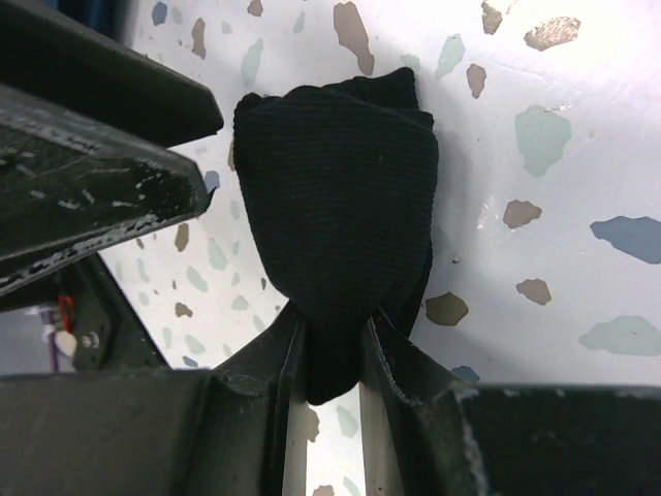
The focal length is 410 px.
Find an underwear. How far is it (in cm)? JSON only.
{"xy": [331, 196], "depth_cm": 10.9}
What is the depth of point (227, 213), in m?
0.212
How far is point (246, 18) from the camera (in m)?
0.184
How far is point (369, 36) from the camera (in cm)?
14.7
